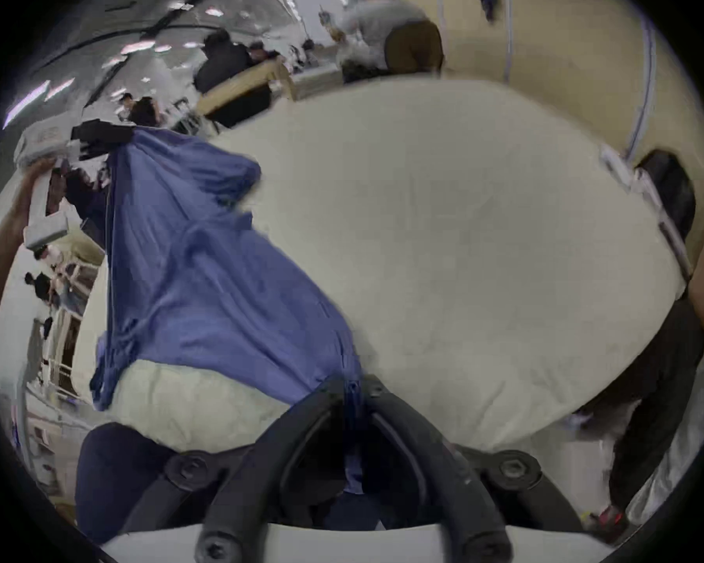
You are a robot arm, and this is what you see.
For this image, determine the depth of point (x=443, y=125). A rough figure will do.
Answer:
409 mm.
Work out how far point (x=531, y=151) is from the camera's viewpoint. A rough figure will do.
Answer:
316 mm.
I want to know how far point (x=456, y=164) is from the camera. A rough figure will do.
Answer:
320 mm.
